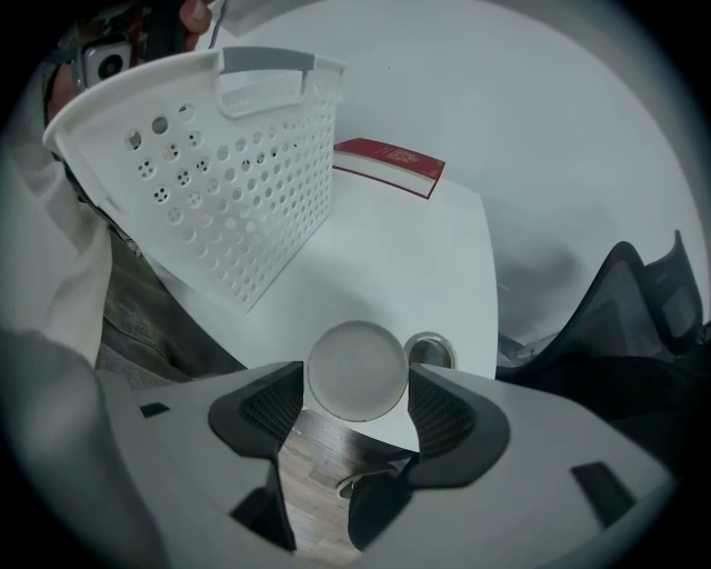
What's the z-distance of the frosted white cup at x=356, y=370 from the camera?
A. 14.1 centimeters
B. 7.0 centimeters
B. 7.0 centimeters
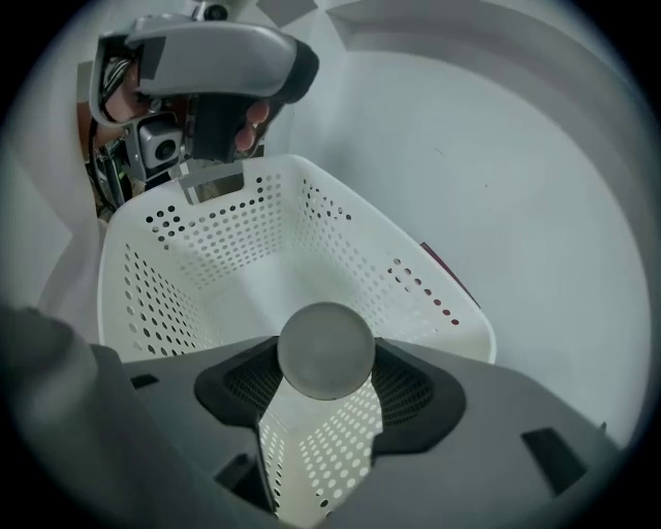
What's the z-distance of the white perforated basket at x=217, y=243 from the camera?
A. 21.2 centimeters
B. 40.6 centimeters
A. 21.2 centimeters
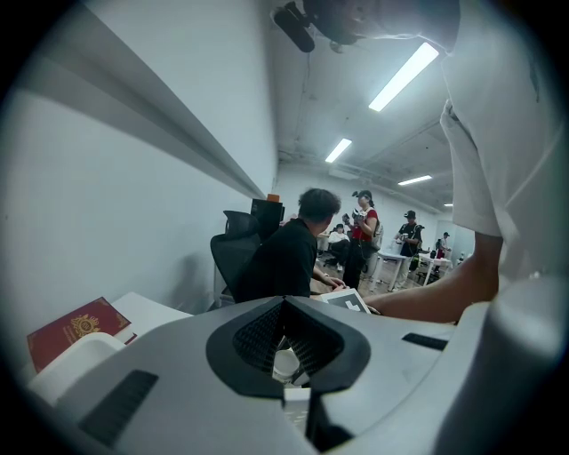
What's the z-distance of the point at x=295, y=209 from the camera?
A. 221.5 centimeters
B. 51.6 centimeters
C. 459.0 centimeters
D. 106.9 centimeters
C. 459.0 centimeters
